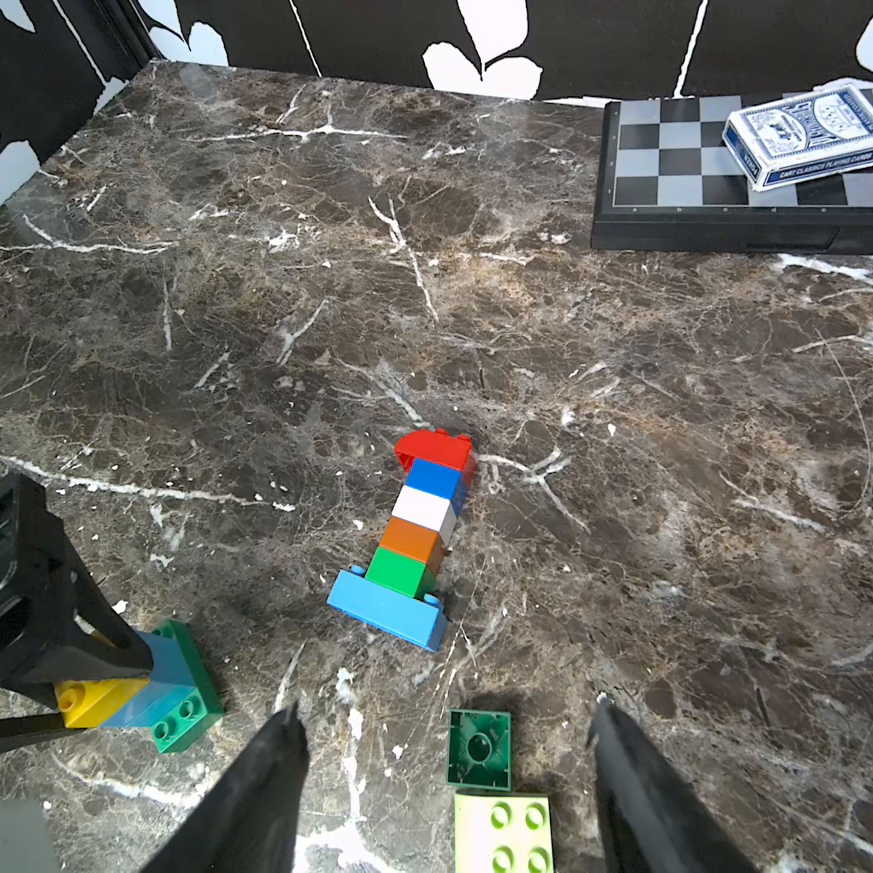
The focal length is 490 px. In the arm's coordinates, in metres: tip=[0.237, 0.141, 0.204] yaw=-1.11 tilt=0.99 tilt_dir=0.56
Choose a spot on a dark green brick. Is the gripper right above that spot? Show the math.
Dark green brick: pixel (479, 747)
Where the gripper would land: (500, 742)
Gap right in the image ≈ -0.011 m
Gap up in the image ≈ -0.002 m
Image right, in the arm's axes = (cos(yaw), sin(yaw)) = (cos(-1.11), sin(-1.11)) = (0.445, -0.896)
Image up, in the arm's axes = (-sin(yaw), cos(yaw)) = (0.896, 0.445)
Move = gap right × image right + gap up × image up = -0.011 × (0.445, -0.896) + (-0.002) × (0.896, 0.445) = (-0.007, 0.009) m
New position = tip + move = (0.237, 0.141) + (-0.007, 0.009) = (0.230, 0.150) m
Length of the move = √((-0.007)² + 0.009²) = 0.011 m
Lined up (within 0.02 m)? 0.011 < 0.02, so yes
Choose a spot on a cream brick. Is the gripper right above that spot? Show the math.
Cream brick: pixel (504, 833)
Where the gripper would land: (500, 742)
Gap right in the image ≈ -0.001 m
Gap up in the image ≈ -0.035 m
Image right, in the arm's axes = (cos(yaw), sin(yaw)) = (cos(-1.11), sin(-1.11)) = (0.445, -0.896)
Image up, in the arm's axes = (-sin(yaw), cos(yaw)) = (0.896, 0.445)
Move = gap right × image right + gap up × image up = -0.001 × (0.445, -0.896) + (-0.035) × (0.896, 0.445) = (-0.032, -0.015) m
New position = tip + move = (0.237, 0.141) + (-0.032, -0.015) = (0.205, 0.126) m
Length of the move = √((-0.032)² + (-0.015)²) = 0.035 m
Lined up (within 0.02 m)? 0.035 ≥ 0.02, so no
